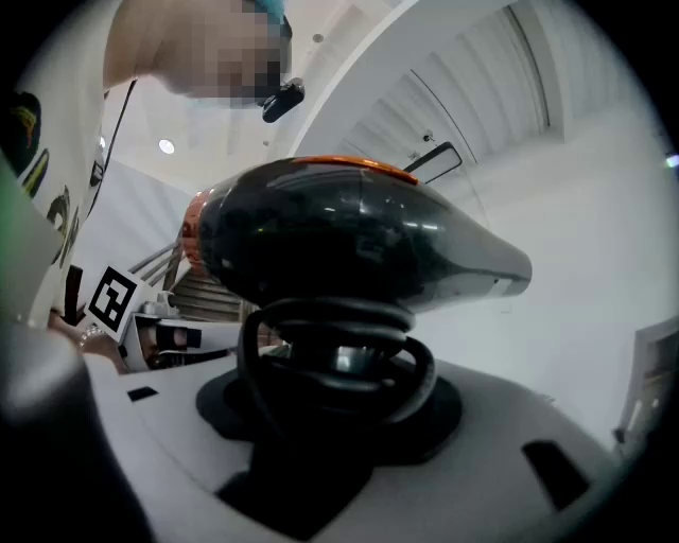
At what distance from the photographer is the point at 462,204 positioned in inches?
48.41

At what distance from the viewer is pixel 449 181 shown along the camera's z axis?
1340mm

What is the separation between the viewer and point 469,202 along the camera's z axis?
1164mm

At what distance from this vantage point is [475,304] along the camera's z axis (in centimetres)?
101.4

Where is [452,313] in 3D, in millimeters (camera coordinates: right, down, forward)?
(960, 381, 1170)

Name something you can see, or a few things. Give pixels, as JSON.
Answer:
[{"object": "hair dryer", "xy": [351, 239]}]

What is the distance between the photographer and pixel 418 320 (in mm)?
1442

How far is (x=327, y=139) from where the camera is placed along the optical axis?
883 mm

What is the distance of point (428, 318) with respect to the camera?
4.449 ft

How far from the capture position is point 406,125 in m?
0.92

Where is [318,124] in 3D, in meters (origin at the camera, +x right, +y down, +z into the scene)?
(-0.126, -0.885, 0.783)

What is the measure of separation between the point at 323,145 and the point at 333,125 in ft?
0.54

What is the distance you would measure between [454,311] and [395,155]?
56.79 inches
